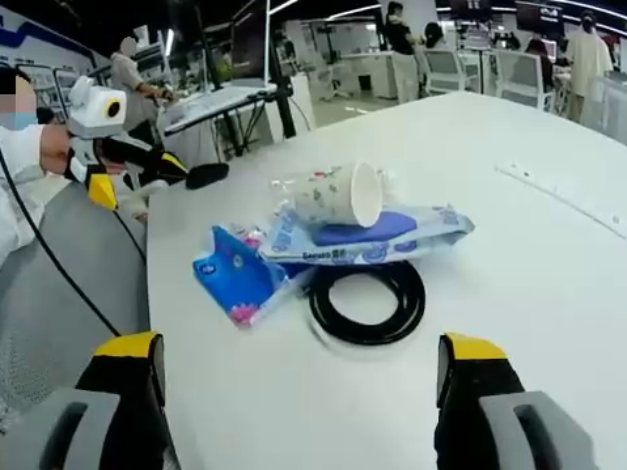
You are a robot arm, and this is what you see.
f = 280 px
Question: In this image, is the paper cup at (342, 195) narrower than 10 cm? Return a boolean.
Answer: True

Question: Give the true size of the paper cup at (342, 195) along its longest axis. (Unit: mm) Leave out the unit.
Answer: 97

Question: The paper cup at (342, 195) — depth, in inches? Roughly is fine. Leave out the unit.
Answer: 11

